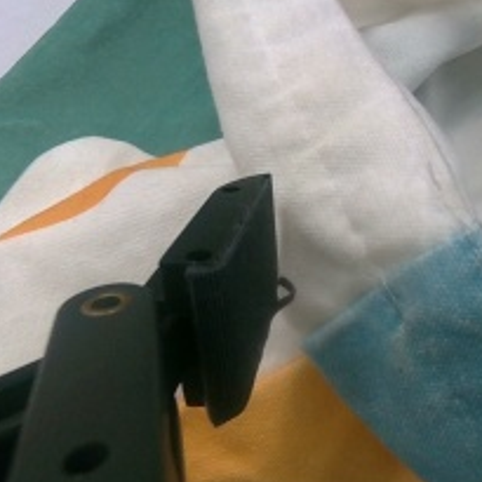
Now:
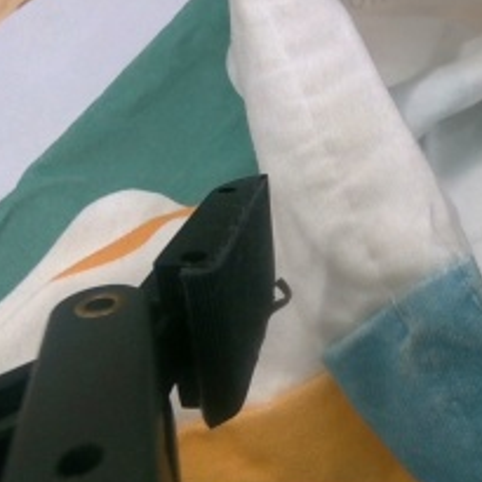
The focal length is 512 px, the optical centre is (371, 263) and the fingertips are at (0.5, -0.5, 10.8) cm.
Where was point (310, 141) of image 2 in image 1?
[274, 94]
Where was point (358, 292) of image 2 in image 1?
[340, 272]
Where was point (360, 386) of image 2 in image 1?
[347, 379]
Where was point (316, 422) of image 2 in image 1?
[300, 408]
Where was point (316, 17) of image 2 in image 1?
out of view
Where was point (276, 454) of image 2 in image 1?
[257, 443]
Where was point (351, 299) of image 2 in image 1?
[332, 280]
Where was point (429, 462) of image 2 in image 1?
[428, 464]
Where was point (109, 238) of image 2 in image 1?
[65, 192]
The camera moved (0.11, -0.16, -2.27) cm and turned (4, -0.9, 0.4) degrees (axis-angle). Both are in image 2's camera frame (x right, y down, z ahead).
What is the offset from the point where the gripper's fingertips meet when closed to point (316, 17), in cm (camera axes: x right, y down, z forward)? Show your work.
Same point in image 1: out of view, so can't triangulate
Depth by eye ≈ 14.6 cm
Right of the camera = (x − centre x) × depth / focal length = (316 − 371) × 14.6 / 512 = -1.6 cm
Down from the camera = (y − centre y) × depth / focal length = (17 − 263) × 14.6 / 512 = -7.0 cm
From the fingertips = (right, down, depth) − fingertips = (-1.6, -7.0, 14.6) − (0.5, -0.5, 10.8) = (-2.1, -6.5, 3.8) cm
If I closed now, would that point be between the fingertips? no
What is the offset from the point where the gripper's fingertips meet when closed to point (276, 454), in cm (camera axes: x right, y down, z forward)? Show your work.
Same point in image 1: (257, 443)
Lens distortion: small
Without the rotation = (257, 443) rotated by (-4, 0.9, -0.4) degrees = (264, 484)
Shift in y = 484 − 454 = 30 px
Pixels from centre = 484 − 263 = 221 px
Depth = (focal length × move down − pixels from centre × move ahead) / shift = (512 × (-0.16) − 221 × (-2.27)) / 30 = (-81.92 − (-501.67)) / 30 = 419.75 / 30 = 14.0 cm
Right of the camera = (x − centre x) × depth / focal length = (276 − 371) × 14.0 / 512 = -2.6 cm
Down from the camera = (y − centre y) × depth / focal length = (454 − 263) × 14.0 / 512 = 5.2 cm
From the fingertips = (right, down, depth) − fingertips = (-2.6, 5.2, 14.0) − (0.5, -0.5, 10.8) = (-3.1, 5.7, 3.2) cm
If I closed now, would that point be between the fingertips? no
